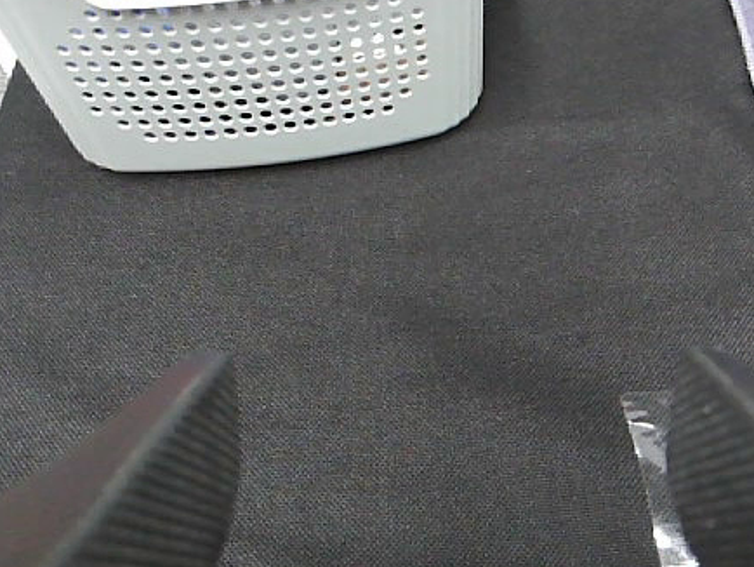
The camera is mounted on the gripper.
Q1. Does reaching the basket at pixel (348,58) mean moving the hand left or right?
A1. left

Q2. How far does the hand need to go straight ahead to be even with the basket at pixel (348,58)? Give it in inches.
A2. 12.1 inches or so.

